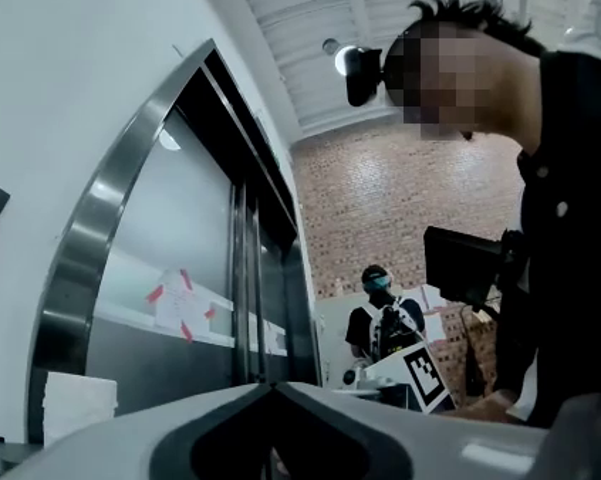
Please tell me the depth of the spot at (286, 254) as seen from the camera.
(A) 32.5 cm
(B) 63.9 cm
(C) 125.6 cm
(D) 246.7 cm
(D) 246.7 cm
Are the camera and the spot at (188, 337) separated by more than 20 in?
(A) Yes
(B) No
(A) Yes
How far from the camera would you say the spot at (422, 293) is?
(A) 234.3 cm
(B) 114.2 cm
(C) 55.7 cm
(A) 234.3 cm
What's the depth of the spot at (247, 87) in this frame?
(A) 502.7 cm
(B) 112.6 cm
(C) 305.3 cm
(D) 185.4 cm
(C) 305.3 cm
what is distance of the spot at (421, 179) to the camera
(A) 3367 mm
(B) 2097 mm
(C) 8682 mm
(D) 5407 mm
(A) 3367 mm
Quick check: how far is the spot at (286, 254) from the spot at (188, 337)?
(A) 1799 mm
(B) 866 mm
(A) 1799 mm
